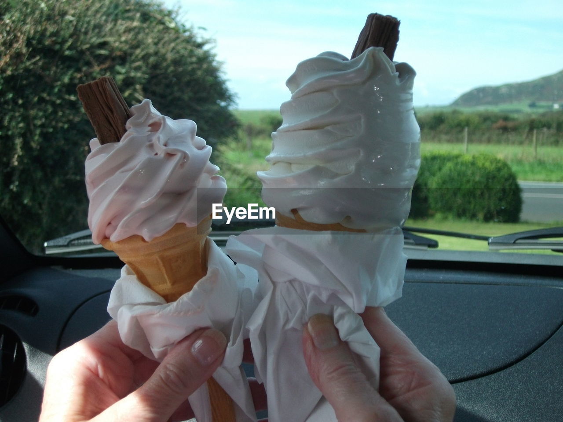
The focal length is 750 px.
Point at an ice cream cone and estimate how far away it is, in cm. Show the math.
Position in the image: (167, 259)
Edge pixels: (106, 249), (205, 256)
Size in pixels = sqrt((205 - 106)**2 + (256 - 249)**2) = 99 px
True size ~ 5.4 cm
Depth = focal length * true size / size in pixels = 750 * 5.4 / 99 = 40.9 cm
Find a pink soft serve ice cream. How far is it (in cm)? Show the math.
Position in the image: (150, 178)
Edge pixels: (88, 218), (206, 144)
Size in pixels = sqrt((206 - 88)**2 + (218 - 144)**2) = 139 px
True size ~ 7.4 cm
Depth = focal length * true size / size in pixels = 750 * 7.4 / 139 = 39.9 cm
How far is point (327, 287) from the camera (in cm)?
39.3
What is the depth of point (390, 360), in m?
0.411
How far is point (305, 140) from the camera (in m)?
0.399
